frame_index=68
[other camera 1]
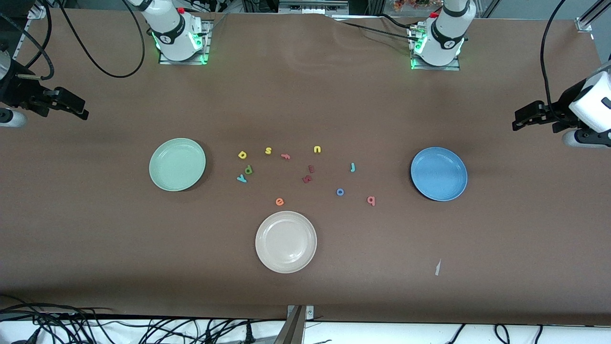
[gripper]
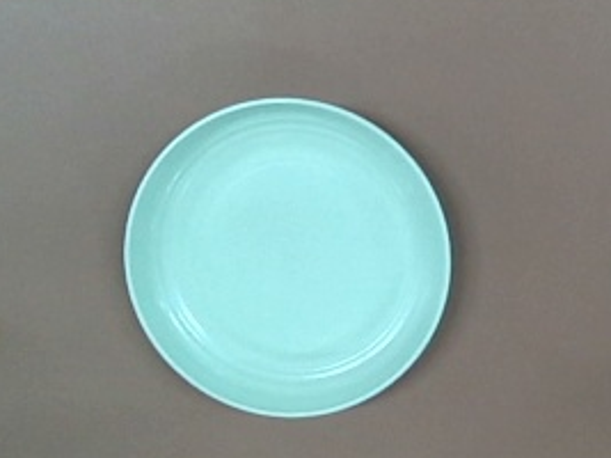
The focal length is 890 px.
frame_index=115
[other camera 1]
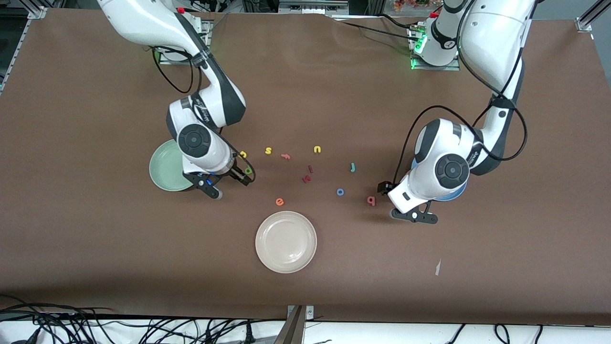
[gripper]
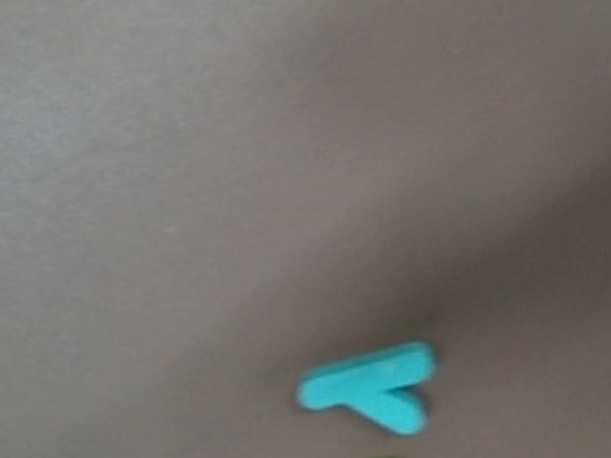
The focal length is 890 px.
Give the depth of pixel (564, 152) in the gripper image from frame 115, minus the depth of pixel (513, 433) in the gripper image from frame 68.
-35cm
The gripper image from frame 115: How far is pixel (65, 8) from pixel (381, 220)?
Around 9cm
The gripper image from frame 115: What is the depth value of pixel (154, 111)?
Around 23cm
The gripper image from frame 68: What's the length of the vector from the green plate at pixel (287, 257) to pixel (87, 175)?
Around 14cm
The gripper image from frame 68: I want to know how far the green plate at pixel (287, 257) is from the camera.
Around 57cm
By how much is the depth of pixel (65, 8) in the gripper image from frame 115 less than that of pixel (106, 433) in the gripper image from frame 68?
39cm
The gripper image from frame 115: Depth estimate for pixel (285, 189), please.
Around 23cm
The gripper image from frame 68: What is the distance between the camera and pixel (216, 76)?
Around 56cm
